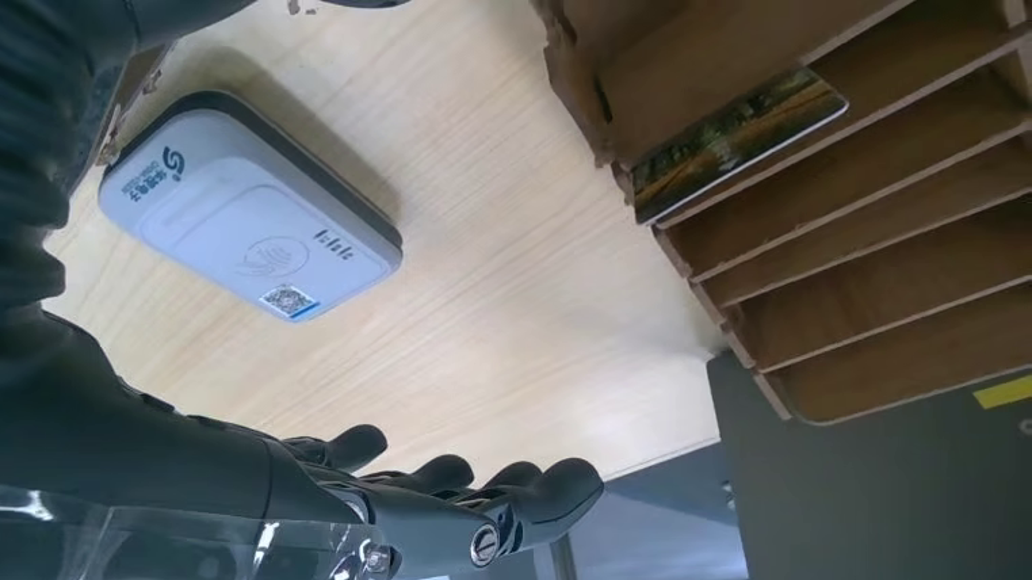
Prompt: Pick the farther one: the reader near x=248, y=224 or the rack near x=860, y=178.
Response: reader

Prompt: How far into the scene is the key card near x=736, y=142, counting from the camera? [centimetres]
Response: 14.8

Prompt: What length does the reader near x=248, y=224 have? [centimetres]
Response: 12.2

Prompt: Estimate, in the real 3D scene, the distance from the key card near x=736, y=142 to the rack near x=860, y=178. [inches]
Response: 2.3

